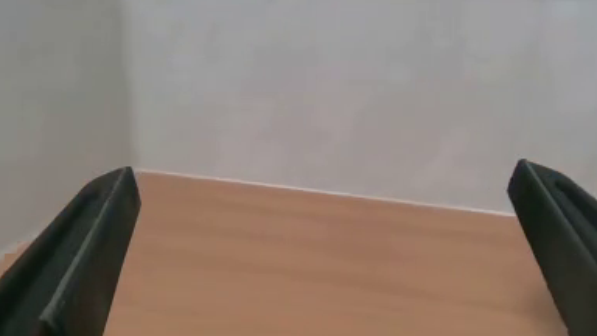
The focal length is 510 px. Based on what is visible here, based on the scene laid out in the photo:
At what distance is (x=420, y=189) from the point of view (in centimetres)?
103.5

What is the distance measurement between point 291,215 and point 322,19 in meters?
0.37

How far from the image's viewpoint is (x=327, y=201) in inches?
40.88

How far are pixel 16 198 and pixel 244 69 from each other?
48.2 cm

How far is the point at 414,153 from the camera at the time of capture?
1.01 meters

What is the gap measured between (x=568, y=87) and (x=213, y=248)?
0.69 m

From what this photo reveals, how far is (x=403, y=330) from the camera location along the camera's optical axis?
64.0 cm

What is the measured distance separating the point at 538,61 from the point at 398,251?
1.399ft

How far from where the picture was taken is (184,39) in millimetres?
1035

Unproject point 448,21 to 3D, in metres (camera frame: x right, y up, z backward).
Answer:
(0.268, 0.262, -0.931)

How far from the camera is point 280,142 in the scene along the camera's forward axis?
1.06 m

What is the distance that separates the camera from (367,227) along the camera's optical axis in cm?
92.7

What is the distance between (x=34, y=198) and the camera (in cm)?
83.2

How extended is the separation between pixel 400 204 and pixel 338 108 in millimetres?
234

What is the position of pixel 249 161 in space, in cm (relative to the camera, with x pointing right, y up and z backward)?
(-10.6, 1.3, -108.9)

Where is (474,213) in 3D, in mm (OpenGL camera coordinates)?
(352, -93, -1017)

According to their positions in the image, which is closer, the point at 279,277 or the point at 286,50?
the point at 279,277

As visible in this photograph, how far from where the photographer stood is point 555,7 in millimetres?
892

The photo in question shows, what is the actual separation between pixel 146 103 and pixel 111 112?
0.09 metres

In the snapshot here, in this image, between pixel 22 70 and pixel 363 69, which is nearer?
pixel 22 70

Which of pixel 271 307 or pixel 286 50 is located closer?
pixel 271 307
